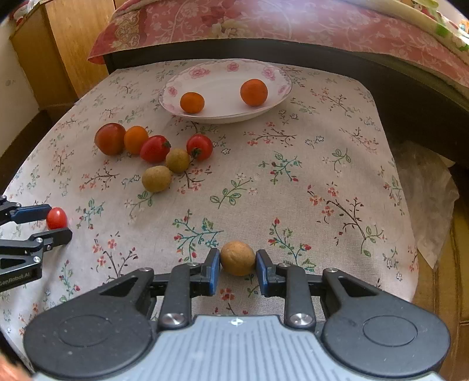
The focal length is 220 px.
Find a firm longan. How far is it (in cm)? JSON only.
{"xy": [237, 258], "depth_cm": 13.4}
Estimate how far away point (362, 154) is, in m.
0.22
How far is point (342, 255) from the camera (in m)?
0.16
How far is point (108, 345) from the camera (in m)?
0.04
